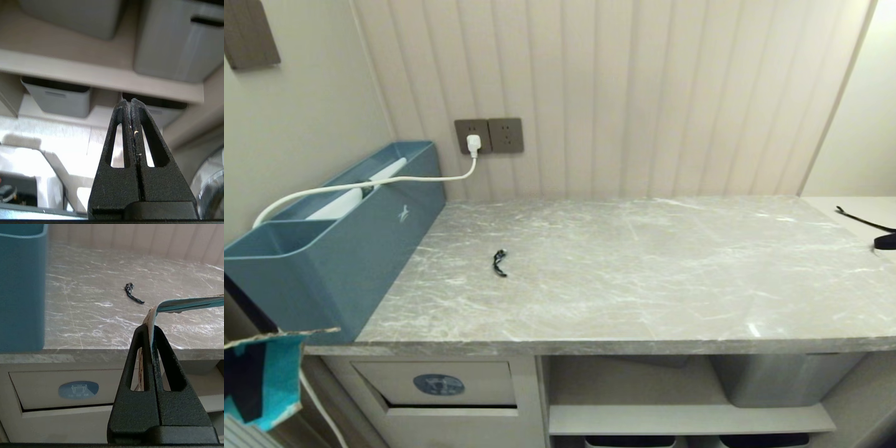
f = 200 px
Which lies at a shorter distance from the camera: pixel (118, 289) or pixel (128, 253)?
(a) pixel (128, 253)
(b) pixel (118, 289)
Answer:
(b)
I'd like the distance from the camera to the counter located at (86, 317).
(a) 60.2 cm
(b) 86.4 cm
(c) 124.1 cm
(d) 41.9 cm
Answer:
(d)
Tell me: pixel (57, 235) or pixel (44, 357), which is nearer the camera?
(a) pixel (57, 235)
(b) pixel (44, 357)
Answer:
(b)
How far do you reckon pixel (118, 289) is from the counter located at (86, 317)?
(a) 15.4 cm
(b) 1.9 cm
(c) 7.7 cm
(d) 3.9 cm
Answer:
(a)
